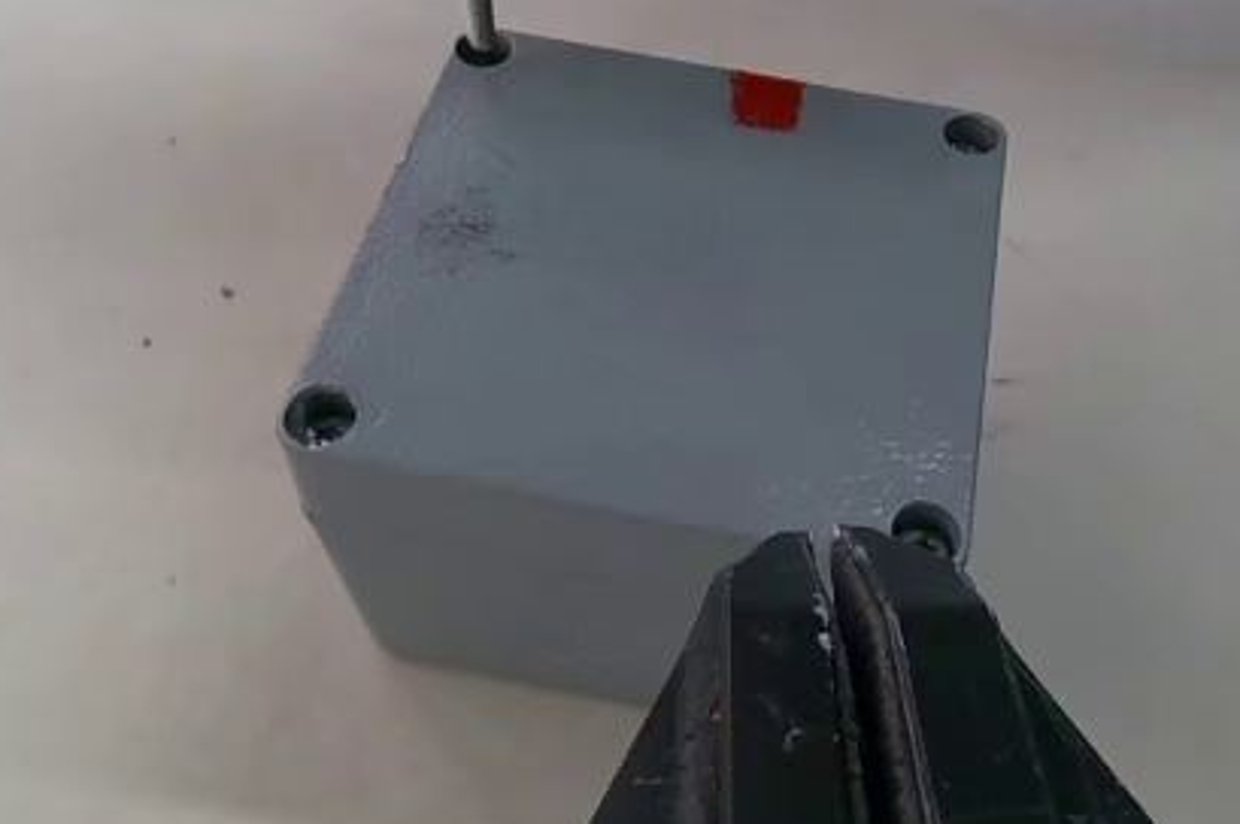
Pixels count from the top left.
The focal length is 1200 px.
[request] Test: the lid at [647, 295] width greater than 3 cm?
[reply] Yes
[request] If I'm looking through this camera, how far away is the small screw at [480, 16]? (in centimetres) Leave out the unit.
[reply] 16
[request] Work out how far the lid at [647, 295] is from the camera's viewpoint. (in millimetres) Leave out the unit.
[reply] 141
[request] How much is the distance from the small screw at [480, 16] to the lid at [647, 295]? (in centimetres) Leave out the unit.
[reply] 5
